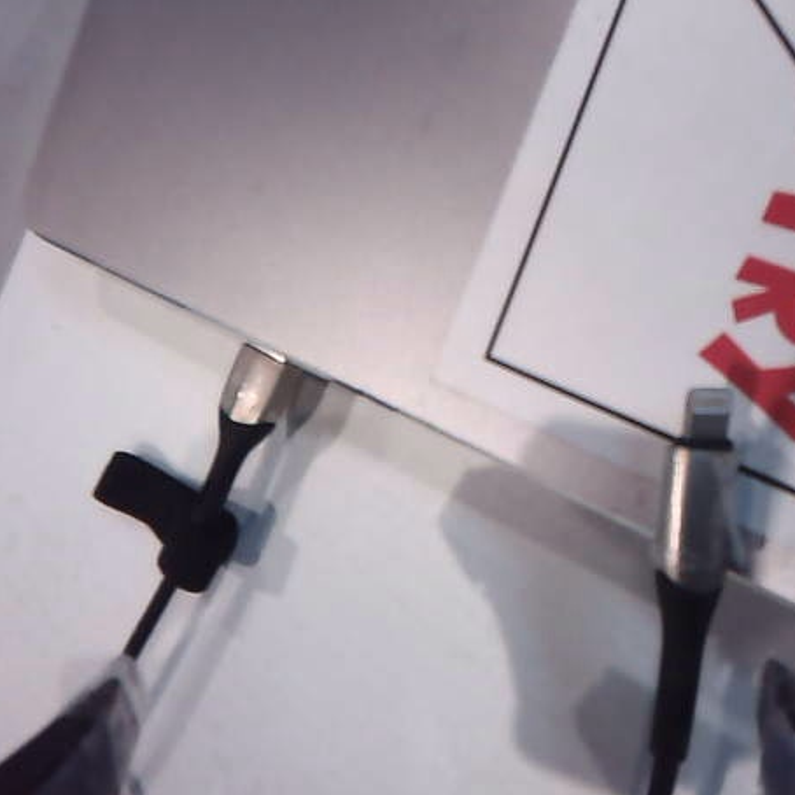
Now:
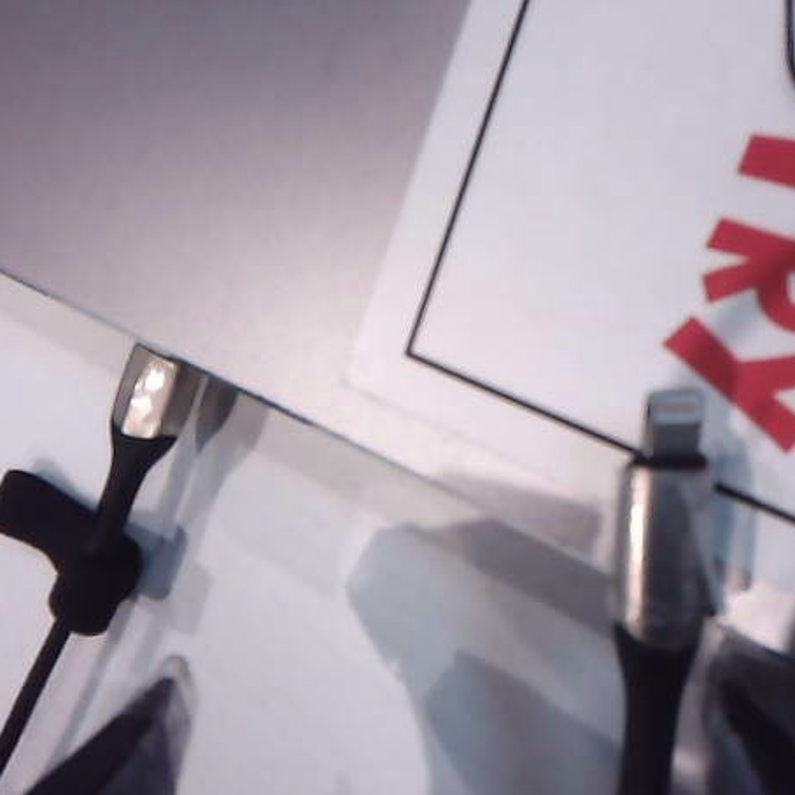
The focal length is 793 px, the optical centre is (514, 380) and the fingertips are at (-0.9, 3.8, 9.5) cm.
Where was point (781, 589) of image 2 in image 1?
[789, 548]
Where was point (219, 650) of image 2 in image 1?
[303, 607]
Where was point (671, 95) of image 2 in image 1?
[709, 158]
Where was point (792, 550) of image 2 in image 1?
out of view
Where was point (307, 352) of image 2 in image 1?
[399, 353]
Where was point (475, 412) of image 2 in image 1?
[543, 405]
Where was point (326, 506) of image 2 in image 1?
[403, 486]
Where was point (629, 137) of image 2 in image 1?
[675, 190]
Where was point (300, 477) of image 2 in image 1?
[379, 461]
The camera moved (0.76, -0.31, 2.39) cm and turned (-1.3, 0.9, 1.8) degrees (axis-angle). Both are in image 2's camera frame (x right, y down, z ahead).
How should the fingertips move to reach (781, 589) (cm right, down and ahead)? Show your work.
Match in image 1: (789, 548)
Lens distortion: small
With the camera's turn undone = (789, 548) rotated by (1.3, -0.9, -1.8) degrees = (779, 520)
Shift in y = 520 - 589 = -69 px
Pixels from centre = 520 - 380 = 140 px
Depth = (focal length * move down - pixels from centre * move ahead) / shift = (793 * (-0.31) - 140 * 2.39) / (-69) = (-245.83 - 334.6) / (-69) = -580.43 / (-69) = 8.4 cm
Right of the camera = (x - centre x) * depth / focal length = (781 - 514) * 8.4 / 793 = 2.8 cm
Down from the camera = (y - centre y) * depth / focal length = (589 - 380) * 8.4 / 793 = 2.2 cm
Offset = (right, down, depth) - fingertips = (2.8, 2.2, 8.4) - (-0.9, 3.8, 9.5) = (3.7, -1.6, -1.1) cm
Would the fingertips close on that exact spot? no
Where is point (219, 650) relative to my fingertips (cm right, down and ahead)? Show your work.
Match in image 1: (303, 607)
Lens distortion: small
With the camera's turn undone = (303, 607) rotated by (1.3, -0.9, -1.8) degrees = (298, 595)
Shift in x = 298 - 219 = 79 px
Pixels from centre = 298 - 514 = -216 px
Depth = (focal length * move right - pixels from centre * move ahead) / shift = (793 * 0.76 - (-216) * 2.39) / 79 = (602.68 - (-516.24)) / 79 = 1118.92 / 79 = 14.2 cm
Right of the camera = (x - centre x) * depth / focal length = (219 - 514) * 14.2 / 793 = -5.3 cm
Down from the camera = (y - centre y) * depth / focal length = (650 - 380) * 14.2 / 793 = 4.8 cm
Offset = (right, down, depth) - fingertips = (-5.3, 4.8, 14.2) - (-0.9, 3.8, 9.5) = (-4.4, 1.0, 4.7) cm
Would the fingertips close on that exact spot? no
